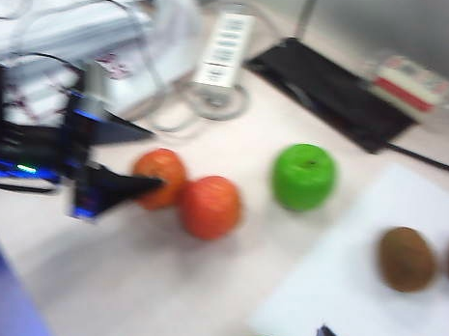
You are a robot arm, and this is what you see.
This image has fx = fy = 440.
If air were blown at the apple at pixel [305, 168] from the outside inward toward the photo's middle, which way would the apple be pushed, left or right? left
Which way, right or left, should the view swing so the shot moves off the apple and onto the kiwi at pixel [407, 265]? right
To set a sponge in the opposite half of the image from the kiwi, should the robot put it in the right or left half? left
